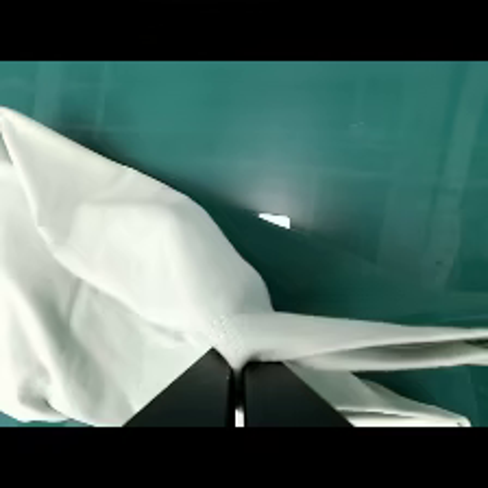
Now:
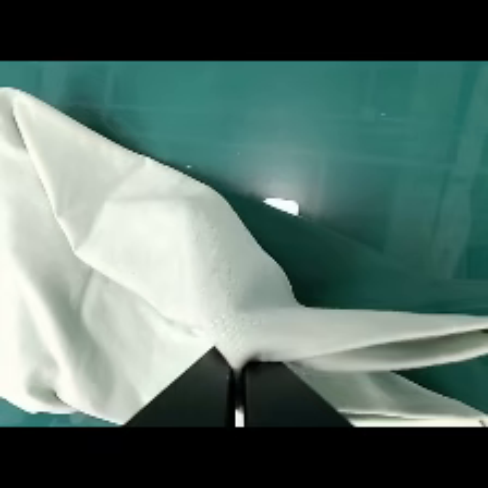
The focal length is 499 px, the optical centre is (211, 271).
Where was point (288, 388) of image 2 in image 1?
on the gripper
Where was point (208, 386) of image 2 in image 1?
on the gripper
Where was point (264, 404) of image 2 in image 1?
on the gripper
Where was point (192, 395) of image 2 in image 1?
on the gripper
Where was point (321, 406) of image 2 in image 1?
on the gripper
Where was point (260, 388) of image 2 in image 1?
on the gripper
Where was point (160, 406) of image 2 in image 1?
on the gripper
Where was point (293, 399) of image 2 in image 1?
on the gripper
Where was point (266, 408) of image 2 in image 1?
on the gripper
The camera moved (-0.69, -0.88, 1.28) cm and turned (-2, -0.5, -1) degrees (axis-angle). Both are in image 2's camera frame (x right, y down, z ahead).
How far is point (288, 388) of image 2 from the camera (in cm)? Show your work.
In image 1: it moves with the camera, so can't triangulate
Estimated depth ≈ 12.2 cm
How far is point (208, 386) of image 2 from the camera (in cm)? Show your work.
In image 1: it moves with the camera, so can't triangulate
Estimated depth ≈ 12.4 cm
